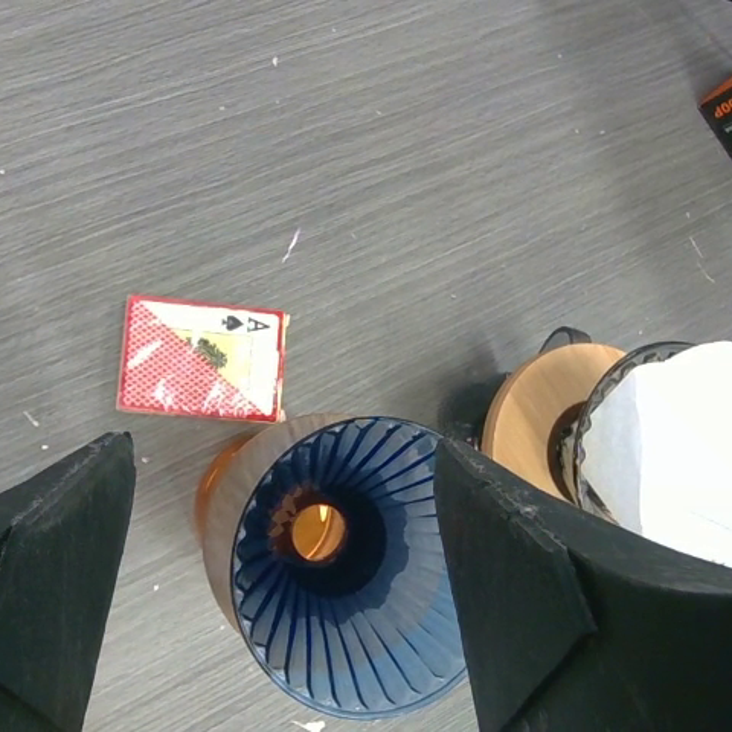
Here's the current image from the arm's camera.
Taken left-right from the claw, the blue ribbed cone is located 2.3 centimeters to the right.
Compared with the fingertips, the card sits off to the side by 5.0 centimeters to the left.
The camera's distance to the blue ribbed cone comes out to 24.4 centimeters.
